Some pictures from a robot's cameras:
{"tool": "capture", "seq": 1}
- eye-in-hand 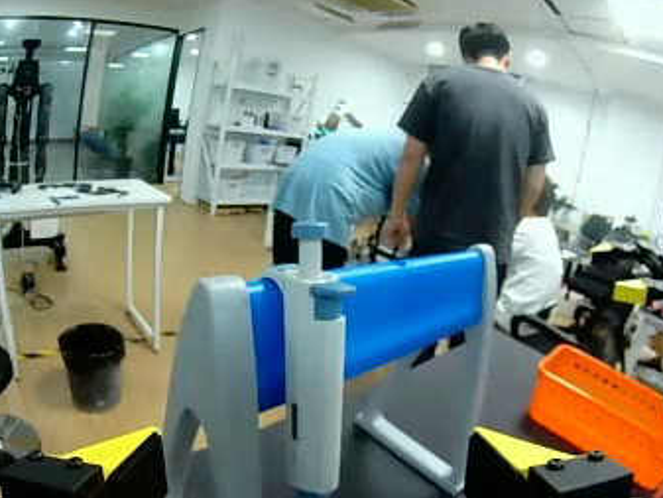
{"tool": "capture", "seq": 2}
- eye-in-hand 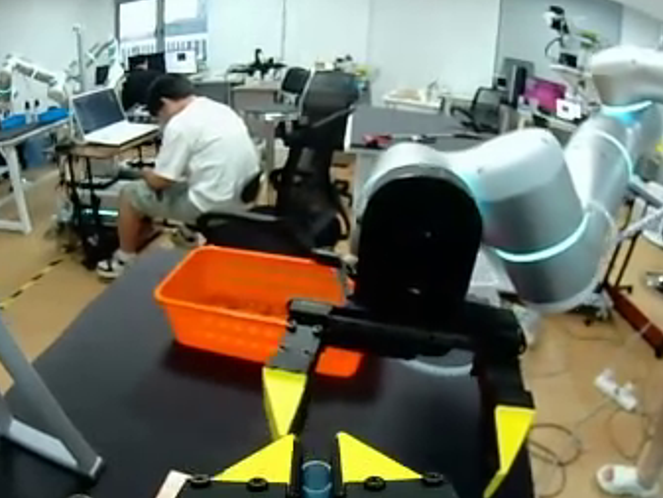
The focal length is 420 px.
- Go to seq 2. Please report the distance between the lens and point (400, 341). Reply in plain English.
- It's roughly 0.23 metres from the lens.
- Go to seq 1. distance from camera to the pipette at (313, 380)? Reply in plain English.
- Its depth is about 0.19 metres.
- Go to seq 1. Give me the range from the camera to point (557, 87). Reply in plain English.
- Its depth is about 4.64 metres.
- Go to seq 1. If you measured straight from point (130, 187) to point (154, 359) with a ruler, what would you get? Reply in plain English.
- Around 0.80 metres.
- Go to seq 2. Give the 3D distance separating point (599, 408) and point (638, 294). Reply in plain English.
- That's roughly 1.40 metres.
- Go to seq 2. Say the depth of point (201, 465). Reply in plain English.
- Point (201, 465) sits about 0.39 metres away.
